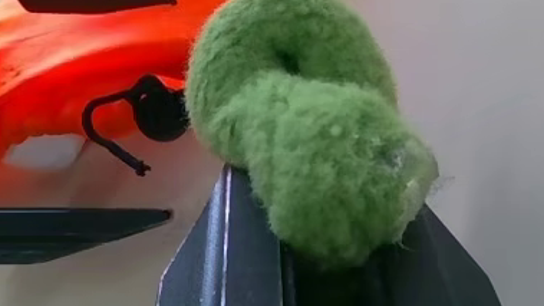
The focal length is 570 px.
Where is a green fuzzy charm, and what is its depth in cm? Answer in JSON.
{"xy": [290, 82], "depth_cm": 7.8}
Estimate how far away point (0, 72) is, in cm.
20.4
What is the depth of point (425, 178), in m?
0.066
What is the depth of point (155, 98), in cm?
17.5
